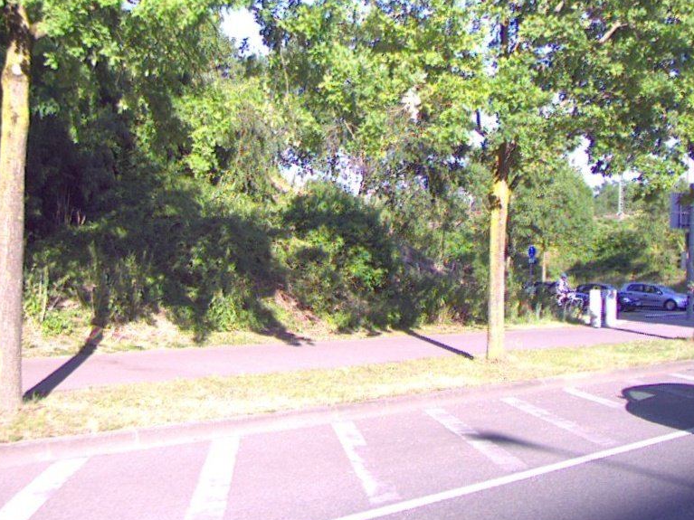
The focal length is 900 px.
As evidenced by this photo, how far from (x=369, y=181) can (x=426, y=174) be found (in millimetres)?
3223

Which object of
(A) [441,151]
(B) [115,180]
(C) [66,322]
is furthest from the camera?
(A) [441,151]

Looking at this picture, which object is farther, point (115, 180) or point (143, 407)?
point (115, 180)

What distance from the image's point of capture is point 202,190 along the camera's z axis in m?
24.7

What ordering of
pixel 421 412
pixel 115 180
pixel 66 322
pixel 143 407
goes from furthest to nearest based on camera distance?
pixel 115 180 > pixel 66 322 > pixel 421 412 > pixel 143 407

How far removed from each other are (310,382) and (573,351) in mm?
7813

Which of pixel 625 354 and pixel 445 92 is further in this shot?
pixel 625 354

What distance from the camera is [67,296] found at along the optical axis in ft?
57.8

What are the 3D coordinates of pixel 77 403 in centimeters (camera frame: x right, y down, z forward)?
(-288, 149, 930)

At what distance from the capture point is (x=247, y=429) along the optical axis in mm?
9326

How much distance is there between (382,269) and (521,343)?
564 cm

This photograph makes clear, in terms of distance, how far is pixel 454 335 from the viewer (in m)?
21.3

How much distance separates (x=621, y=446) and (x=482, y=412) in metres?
2.23

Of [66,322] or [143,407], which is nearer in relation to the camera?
[143,407]

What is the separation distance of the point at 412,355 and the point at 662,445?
7548 mm

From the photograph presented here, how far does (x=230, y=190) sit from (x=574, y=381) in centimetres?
1182

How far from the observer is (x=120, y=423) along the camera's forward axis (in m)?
8.34

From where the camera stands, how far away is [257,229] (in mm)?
23816

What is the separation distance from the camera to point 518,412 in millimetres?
11068

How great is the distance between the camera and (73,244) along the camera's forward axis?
19.9 meters

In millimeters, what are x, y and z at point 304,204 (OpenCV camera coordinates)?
(-1269, -1511, 25940)

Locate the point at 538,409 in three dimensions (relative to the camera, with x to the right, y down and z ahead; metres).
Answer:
(2.25, 1.75, 11.51)

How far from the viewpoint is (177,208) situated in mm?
22231
